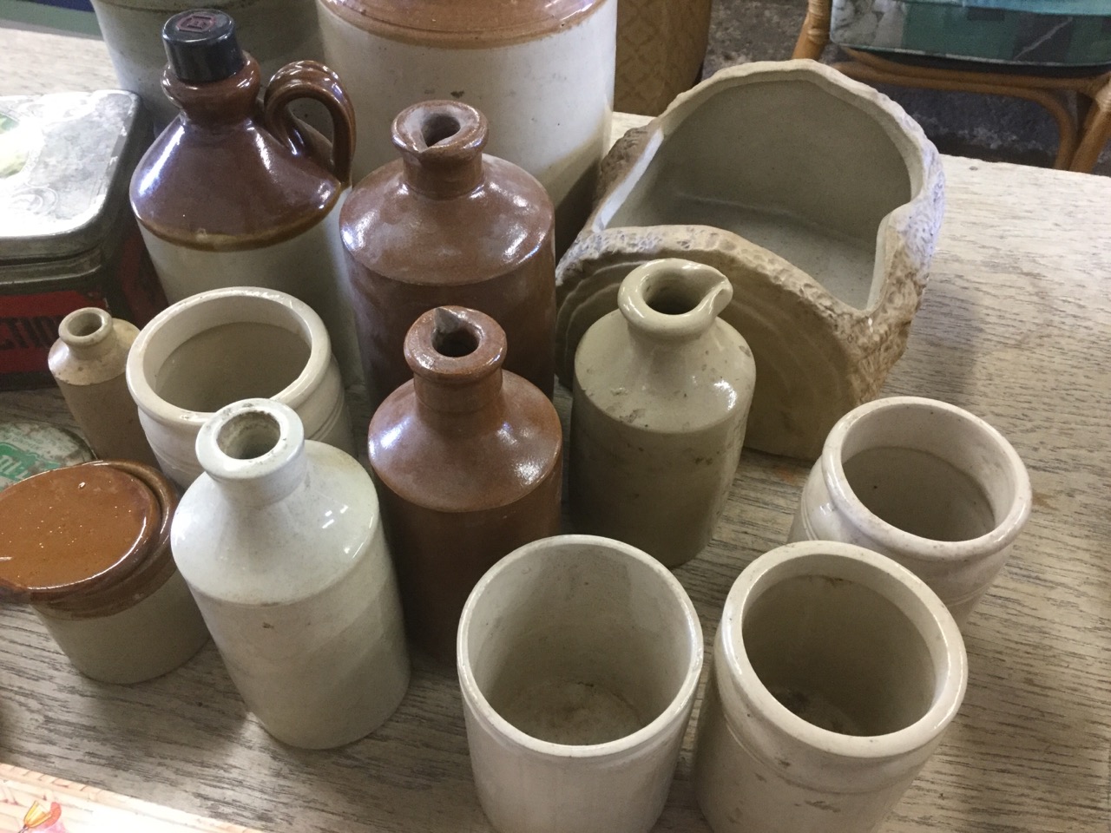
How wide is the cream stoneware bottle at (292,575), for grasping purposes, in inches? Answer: 3.0 inches
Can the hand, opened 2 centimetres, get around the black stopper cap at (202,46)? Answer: no
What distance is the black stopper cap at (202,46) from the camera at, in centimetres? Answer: 61.8 centimetres
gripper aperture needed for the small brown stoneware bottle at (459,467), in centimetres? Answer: 7.6 centimetres
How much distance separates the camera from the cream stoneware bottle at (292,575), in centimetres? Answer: 54.2 centimetres
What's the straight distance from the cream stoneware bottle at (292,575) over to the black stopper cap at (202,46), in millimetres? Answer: 240 millimetres
